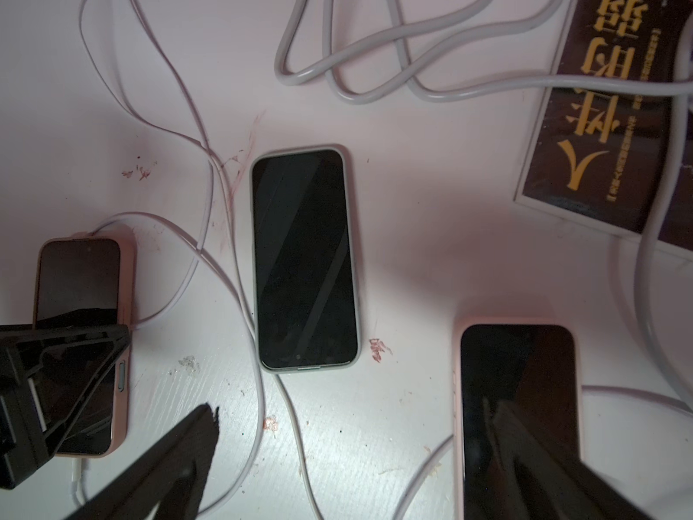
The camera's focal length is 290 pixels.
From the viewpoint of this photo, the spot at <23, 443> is 145 mm away.
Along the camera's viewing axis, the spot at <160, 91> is 250 mm out.
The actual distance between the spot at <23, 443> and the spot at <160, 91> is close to 242 mm.
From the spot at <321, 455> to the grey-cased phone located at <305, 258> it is 129 mm.
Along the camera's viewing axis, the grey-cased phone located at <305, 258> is 214 mm out.
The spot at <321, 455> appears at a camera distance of 205 mm.
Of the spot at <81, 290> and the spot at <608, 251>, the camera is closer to the spot at <608, 251>.
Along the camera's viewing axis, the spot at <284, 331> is 207 mm out.
